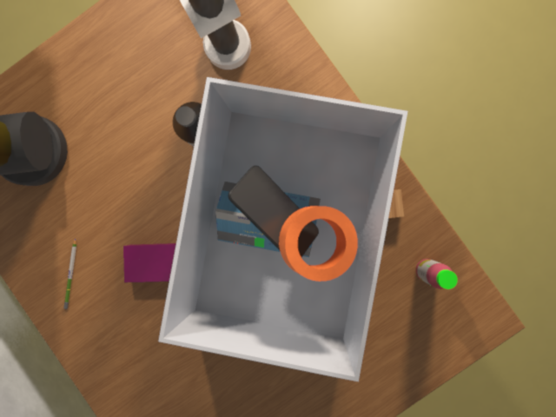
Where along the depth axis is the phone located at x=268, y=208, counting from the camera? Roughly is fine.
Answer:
777 mm.
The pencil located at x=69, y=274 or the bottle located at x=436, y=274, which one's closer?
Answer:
The bottle, by the look of it.
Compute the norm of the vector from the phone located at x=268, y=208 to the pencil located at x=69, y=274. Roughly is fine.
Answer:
Close to 449 mm.
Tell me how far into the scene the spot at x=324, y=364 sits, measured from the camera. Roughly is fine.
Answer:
It's roughly 748 mm from the lens.
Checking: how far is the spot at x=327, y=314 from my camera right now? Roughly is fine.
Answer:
934 mm, roughly.
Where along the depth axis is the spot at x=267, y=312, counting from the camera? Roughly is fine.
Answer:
The depth is 940 mm.
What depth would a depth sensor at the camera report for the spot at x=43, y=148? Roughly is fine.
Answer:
The camera is 894 mm from the spot at x=43, y=148.
